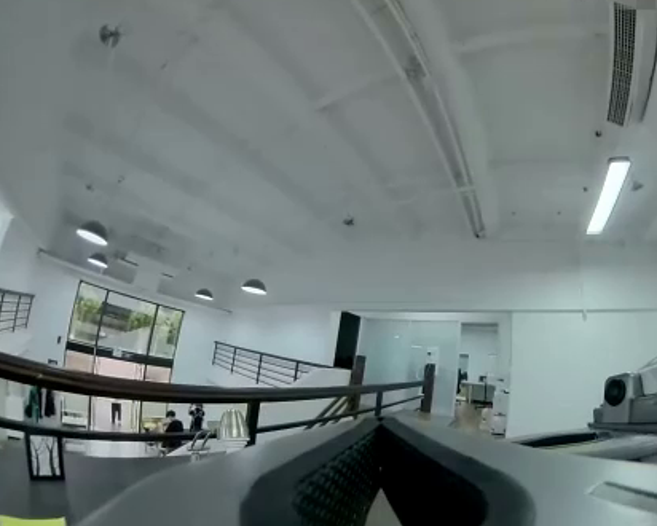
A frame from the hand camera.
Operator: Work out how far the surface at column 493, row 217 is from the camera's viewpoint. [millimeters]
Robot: 2965mm
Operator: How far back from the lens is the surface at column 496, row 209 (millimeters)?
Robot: 2856mm
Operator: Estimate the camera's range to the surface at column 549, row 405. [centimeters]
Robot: 206.2cm
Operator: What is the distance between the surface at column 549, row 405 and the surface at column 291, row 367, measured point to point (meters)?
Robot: 5.036m
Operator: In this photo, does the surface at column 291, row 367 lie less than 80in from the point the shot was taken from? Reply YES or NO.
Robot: NO
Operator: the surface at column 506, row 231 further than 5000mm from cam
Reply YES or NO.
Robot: NO
